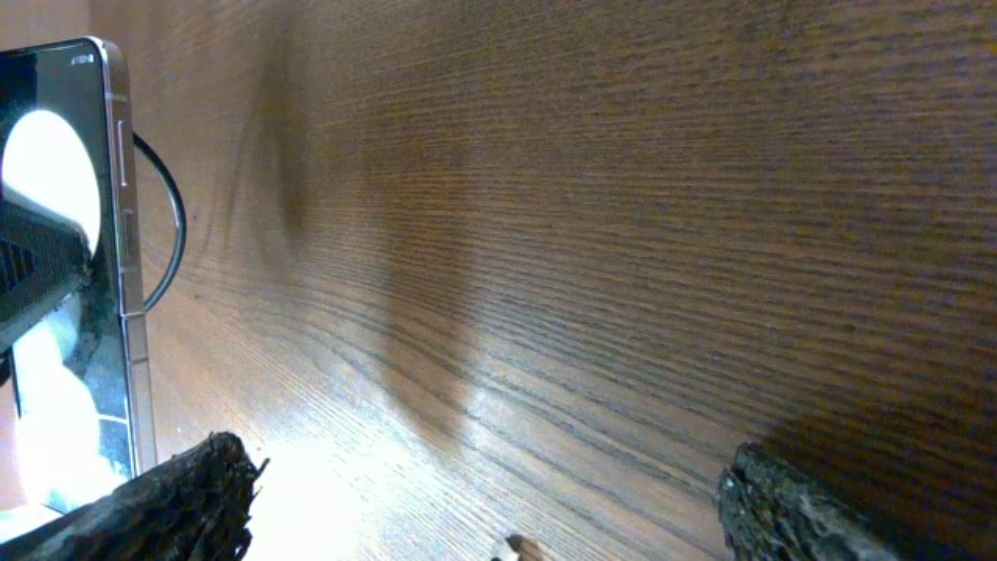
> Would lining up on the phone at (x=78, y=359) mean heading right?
No
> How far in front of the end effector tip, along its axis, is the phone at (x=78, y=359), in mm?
72
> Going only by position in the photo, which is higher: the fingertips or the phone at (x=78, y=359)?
The phone at (x=78, y=359)
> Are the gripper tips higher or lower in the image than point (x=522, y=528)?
Higher
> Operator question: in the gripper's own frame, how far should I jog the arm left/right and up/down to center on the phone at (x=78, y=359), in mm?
left by 143; down by 26
